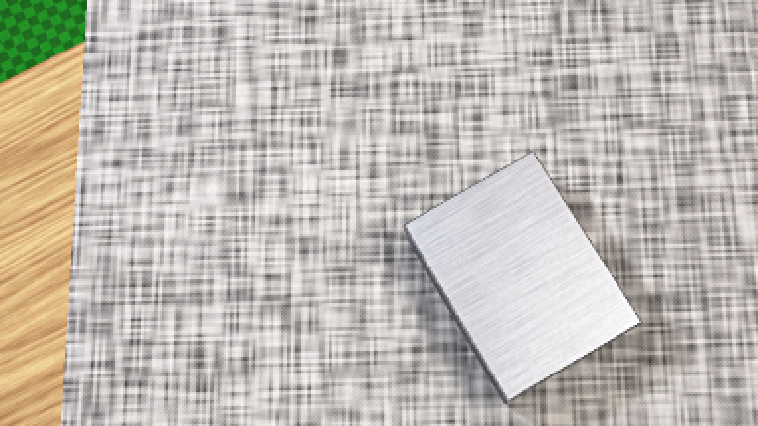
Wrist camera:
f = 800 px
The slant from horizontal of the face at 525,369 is 0 degrees.
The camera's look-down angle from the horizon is 73 degrees.
